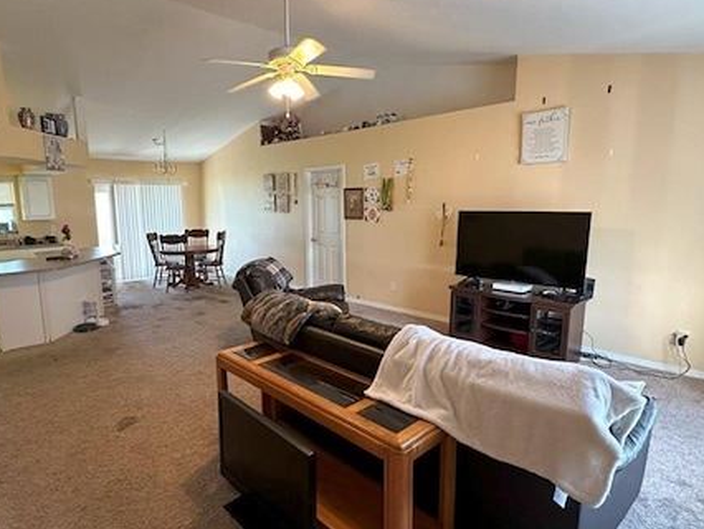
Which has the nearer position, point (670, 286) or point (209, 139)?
point (670, 286)

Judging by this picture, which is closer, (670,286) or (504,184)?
(670,286)

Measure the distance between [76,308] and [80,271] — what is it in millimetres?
430

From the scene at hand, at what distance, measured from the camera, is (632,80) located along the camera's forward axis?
149 inches

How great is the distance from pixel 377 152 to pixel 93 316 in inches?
160

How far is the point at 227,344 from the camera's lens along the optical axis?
167 inches

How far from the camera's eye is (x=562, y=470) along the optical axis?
146 cm

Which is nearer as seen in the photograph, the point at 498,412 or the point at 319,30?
the point at 498,412

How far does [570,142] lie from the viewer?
4.09 meters

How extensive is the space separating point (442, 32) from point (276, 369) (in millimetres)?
3049

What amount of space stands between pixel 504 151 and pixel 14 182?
677cm

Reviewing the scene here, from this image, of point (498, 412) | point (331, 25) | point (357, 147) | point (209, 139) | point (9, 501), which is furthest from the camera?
point (209, 139)

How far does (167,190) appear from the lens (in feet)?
27.3

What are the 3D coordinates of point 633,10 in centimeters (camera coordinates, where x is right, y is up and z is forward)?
(164, 151, 281)

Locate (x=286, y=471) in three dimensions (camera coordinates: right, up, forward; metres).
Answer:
(-0.27, -0.83, 1.69)

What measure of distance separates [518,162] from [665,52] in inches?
50.0

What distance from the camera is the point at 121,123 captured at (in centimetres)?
581

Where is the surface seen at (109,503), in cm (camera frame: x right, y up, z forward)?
(-120, -117, 196)

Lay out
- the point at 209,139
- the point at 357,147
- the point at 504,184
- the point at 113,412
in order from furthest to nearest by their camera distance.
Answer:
1. the point at 209,139
2. the point at 357,147
3. the point at 504,184
4. the point at 113,412

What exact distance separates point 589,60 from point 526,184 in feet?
3.62

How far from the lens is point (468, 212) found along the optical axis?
14.0ft

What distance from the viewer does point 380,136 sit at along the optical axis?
542 centimetres

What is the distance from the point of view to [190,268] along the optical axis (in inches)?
270
